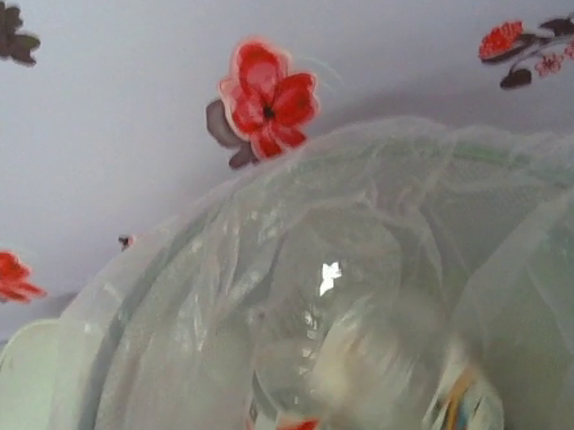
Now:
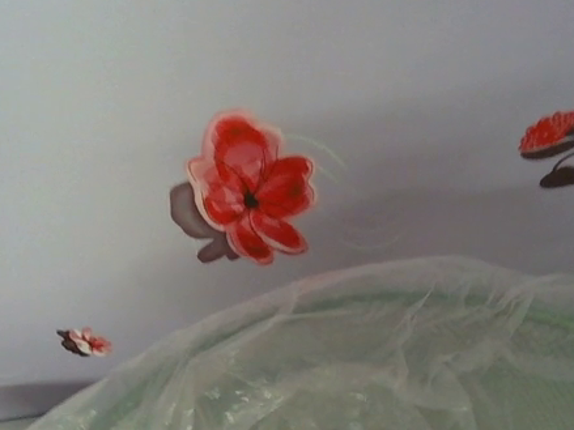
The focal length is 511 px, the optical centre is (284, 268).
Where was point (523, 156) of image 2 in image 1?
[483, 62]
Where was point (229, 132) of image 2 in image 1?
[249, 55]
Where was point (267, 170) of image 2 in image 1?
[280, 86]
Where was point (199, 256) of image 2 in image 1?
[230, 163]
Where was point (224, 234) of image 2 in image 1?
[249, 143]
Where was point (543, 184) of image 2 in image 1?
[503, 85]
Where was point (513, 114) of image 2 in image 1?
[470, 26]
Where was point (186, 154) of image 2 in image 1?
[217, 76]
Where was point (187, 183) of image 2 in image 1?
[219, 100]
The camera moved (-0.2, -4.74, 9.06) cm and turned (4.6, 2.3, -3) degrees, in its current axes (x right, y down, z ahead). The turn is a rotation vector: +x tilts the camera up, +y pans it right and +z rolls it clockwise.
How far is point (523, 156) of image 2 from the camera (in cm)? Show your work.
Same point in image 1: (483, 62)
Lens distortion: small
Corrected for the turn = (483, 62) rotated by (-4.6, -2.3, 3) degrees = (464, 120)
Shift in x = 464 - 523 = -59 px
Pixels from centre = 464 - 284 = 180 px
Depth = (focal length * move right - pixels from centre * move ahead) / shift = (511 * (-0.2) - 180 * 9.06) / (-59) = (-102.2 - 1630.8) / (-59) = -1733 / (-59) = 29.4 cm
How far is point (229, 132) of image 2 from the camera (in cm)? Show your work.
Same point in image 1: (249, 55)
Lens distortion: small
Corrected for the turn = (249, 55) rotated by (-4.6, -2.3, 3) degrees = (240, 99)
Shift in y = 99 - 132 = -33 px
Pixels from centre = 99 - 268 = -169 px
Depth = (focal length * move down - pixels from centre * move ahead) / shift = (511 * (-4.74) - (-169) * 9.06) / (-33) = (-2422.14 - (-1531.14)) / (-33) = -891 / (-33) = 27.0 cm
